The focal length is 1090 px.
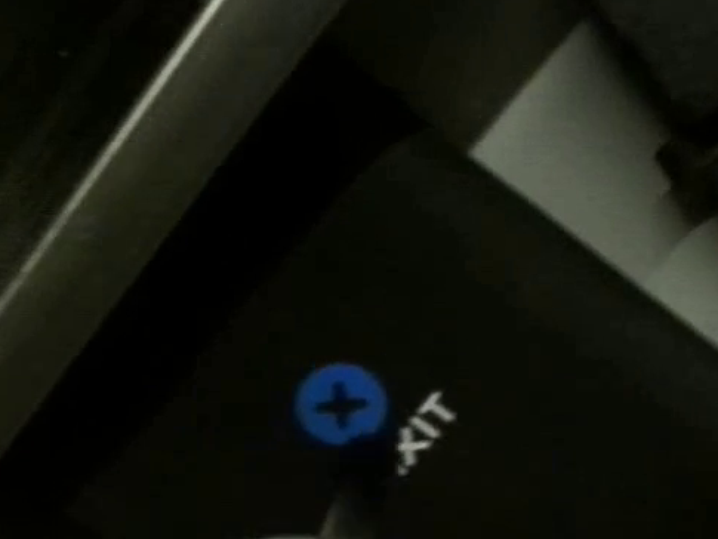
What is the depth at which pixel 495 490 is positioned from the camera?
0.264 m

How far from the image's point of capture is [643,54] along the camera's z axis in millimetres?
212

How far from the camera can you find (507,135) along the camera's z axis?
0.257m

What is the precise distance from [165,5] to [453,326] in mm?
905

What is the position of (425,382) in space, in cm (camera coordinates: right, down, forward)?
(1.6, 2.7, 25.7)

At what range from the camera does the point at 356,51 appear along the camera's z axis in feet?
0.847

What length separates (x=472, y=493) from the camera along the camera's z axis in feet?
0.869

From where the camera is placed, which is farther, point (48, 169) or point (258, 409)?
point (48, 169)

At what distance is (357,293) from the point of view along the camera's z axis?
0.251 meters

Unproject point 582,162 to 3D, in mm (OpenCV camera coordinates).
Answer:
(54, -26, 256)

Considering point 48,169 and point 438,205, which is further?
point 48,169

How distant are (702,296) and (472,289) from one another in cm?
6.0

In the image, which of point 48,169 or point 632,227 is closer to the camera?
point 632,227

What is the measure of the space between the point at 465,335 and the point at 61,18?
3.123ft

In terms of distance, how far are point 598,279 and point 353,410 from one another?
0.066 metres

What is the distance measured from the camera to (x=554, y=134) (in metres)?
0.255

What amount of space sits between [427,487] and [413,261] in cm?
5.8

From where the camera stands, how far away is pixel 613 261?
263 millimetres

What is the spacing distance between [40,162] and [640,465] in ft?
3.300

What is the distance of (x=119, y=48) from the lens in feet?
3.660

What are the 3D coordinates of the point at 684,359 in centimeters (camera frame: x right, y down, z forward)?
(7.9, 2.2, 25.5)
